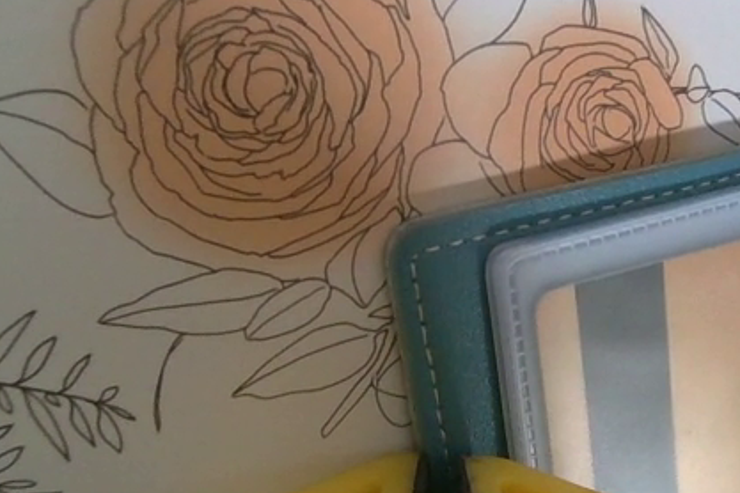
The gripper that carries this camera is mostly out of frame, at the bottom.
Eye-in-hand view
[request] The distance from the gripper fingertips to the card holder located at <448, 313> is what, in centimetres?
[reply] About 2.6 cm
